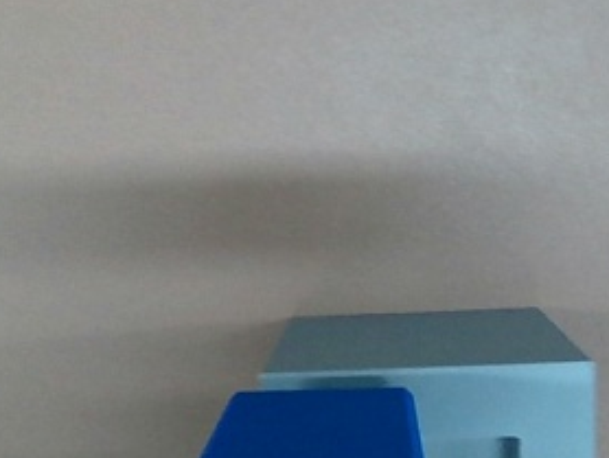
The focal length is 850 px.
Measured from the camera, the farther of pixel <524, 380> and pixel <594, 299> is pixel <594, 299>.
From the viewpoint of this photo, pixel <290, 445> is 17 cm away.
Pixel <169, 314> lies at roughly 31 cm from the camera.
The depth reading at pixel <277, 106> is 30 cm.
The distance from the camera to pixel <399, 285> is 30 cm.
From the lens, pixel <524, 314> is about 29 cm away.
